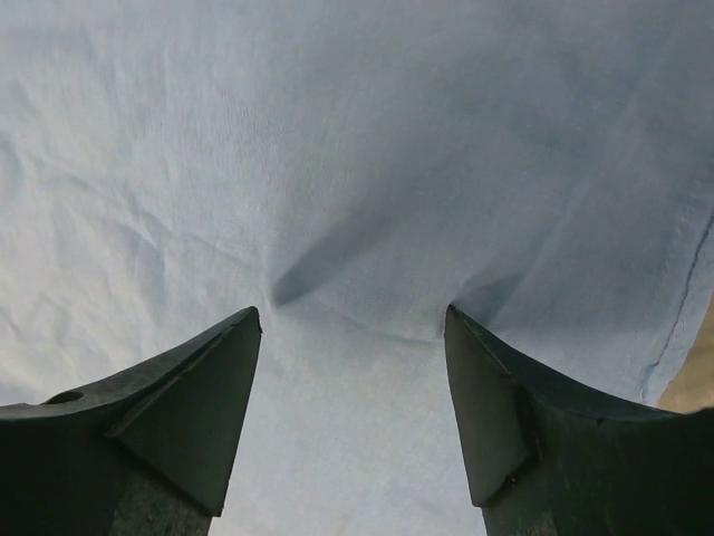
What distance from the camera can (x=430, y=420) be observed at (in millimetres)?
179

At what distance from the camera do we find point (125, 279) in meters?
0.18

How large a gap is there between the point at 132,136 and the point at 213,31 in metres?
0.05

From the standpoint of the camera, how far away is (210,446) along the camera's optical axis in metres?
0.10

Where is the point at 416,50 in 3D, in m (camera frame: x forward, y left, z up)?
(0.110, -0.013, 0.054)

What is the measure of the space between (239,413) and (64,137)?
0.385 feet

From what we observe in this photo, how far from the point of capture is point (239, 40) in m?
0.12

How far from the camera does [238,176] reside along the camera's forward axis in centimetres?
14.4

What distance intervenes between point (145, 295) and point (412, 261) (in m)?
0.12

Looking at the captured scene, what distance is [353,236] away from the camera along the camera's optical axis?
143 mm

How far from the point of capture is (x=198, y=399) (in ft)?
0.31

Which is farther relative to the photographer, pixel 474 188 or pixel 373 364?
pixel 373 364

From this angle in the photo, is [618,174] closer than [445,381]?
Yes

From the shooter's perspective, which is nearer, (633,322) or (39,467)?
(39,467)

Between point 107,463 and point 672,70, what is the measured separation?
0.14 metres

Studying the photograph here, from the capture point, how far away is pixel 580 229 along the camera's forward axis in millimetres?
122

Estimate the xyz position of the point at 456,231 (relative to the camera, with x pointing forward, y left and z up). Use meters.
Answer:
(0.133, -0.028, 0.010)
